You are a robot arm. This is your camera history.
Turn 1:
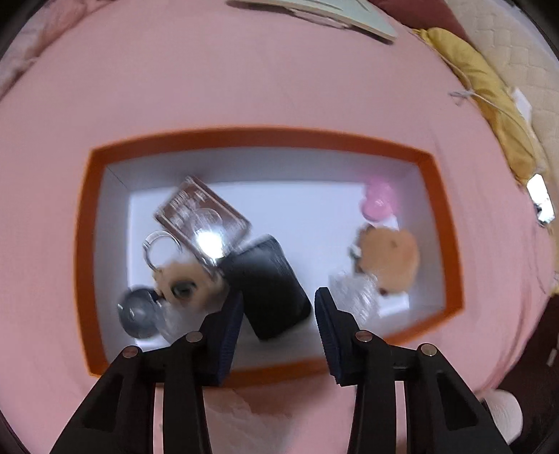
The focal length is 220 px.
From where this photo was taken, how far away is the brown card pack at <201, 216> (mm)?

134

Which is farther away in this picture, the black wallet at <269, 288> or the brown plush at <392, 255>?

brown plush

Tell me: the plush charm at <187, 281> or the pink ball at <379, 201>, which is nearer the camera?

plush charm

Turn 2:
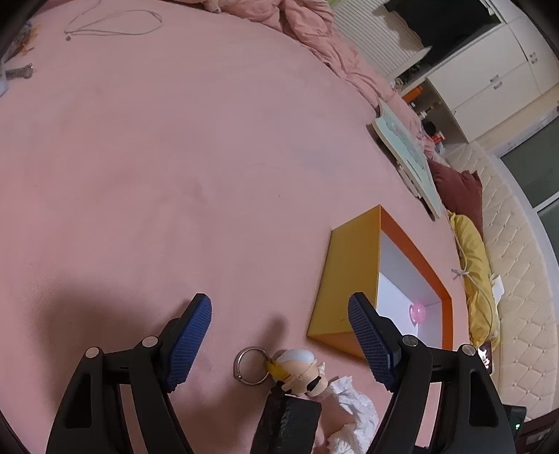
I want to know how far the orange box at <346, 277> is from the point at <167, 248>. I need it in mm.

141

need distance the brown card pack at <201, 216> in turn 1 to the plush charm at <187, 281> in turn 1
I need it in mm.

41

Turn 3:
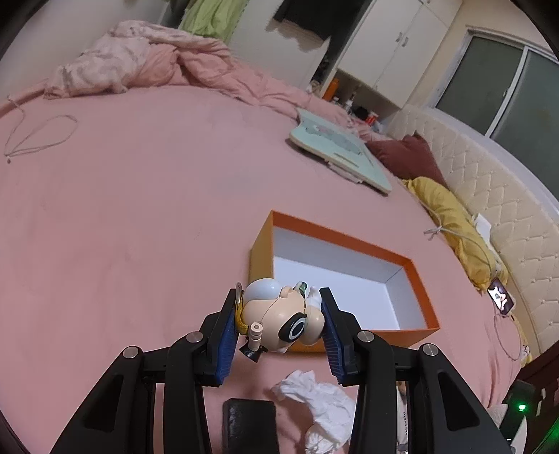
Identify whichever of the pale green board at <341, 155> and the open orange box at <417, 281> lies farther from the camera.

pale green board

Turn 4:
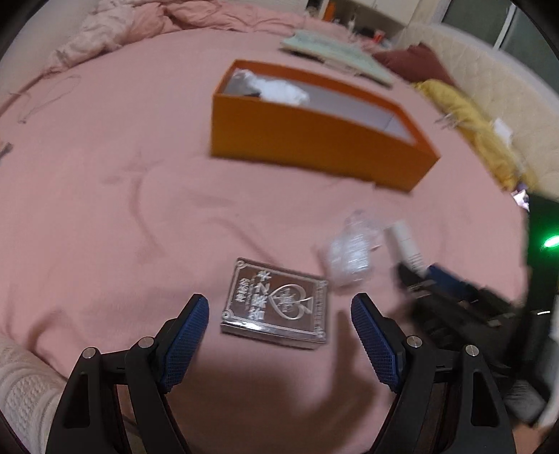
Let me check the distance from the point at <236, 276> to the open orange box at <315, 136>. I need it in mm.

139

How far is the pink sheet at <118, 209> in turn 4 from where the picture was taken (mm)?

142

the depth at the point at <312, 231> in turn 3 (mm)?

258

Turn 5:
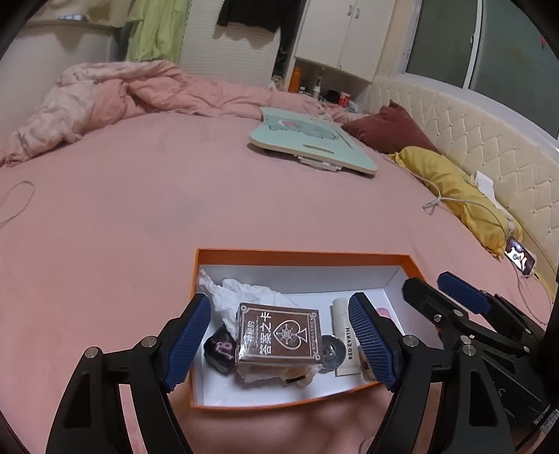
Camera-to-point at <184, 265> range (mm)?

238

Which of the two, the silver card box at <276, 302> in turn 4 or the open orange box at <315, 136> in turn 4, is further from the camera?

open orange box

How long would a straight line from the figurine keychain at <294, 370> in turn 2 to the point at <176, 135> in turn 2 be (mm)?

215

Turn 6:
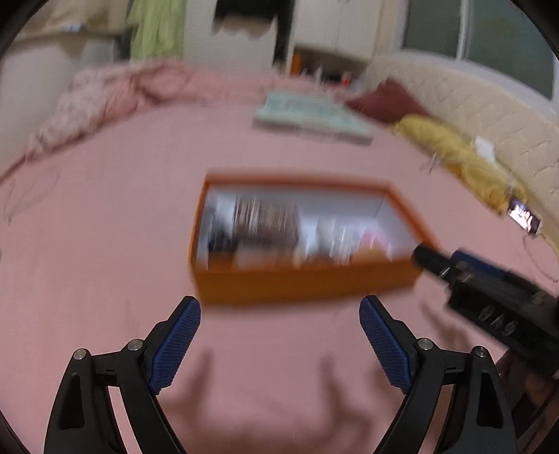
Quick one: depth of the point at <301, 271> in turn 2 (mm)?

196

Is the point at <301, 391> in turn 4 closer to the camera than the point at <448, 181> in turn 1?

yes

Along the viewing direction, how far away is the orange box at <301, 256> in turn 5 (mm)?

205

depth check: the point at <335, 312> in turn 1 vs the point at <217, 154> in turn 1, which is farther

point at <217, 154> in turn 1

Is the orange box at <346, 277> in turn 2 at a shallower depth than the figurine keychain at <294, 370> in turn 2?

no

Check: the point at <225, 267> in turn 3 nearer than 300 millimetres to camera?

yes

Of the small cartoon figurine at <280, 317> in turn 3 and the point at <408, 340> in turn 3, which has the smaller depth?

small cartoon figurine at <280, 317> in turn 3

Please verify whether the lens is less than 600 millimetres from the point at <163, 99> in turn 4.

yes

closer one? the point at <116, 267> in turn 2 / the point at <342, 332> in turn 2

point at <116, 267> in turn 2

